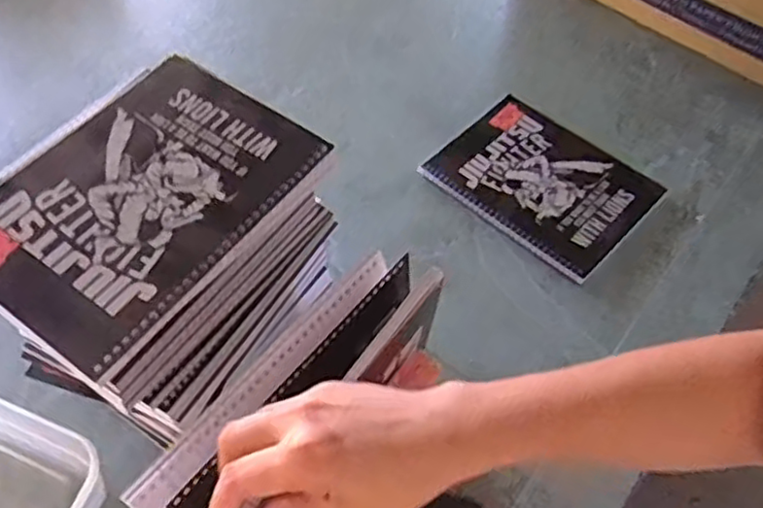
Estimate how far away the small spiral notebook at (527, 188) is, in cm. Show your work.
Edge pixels: (468, 126), (626, 237)
True span ≈ 18.8 cm
Span in the image = √((626 − 468)² + (237 − 126)²) = 193 px
Focal length ≈ 680 px
Depth = focal length × true span ÷ span in the image = 680 × 18.8 ÷ 193 = 66.2 cm
